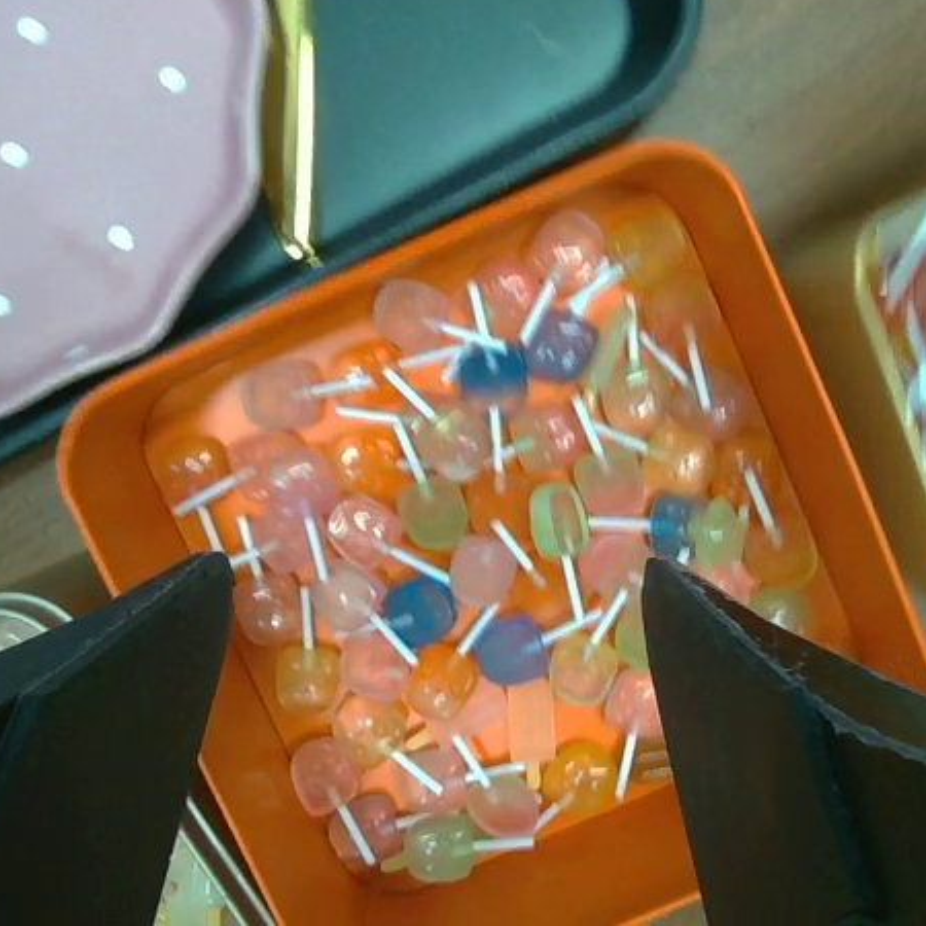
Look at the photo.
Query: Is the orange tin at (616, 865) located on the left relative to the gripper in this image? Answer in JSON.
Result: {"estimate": false}
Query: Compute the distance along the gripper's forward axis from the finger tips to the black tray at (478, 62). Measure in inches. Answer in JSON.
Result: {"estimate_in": 6.5}
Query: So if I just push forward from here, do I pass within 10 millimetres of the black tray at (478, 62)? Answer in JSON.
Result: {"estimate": false}
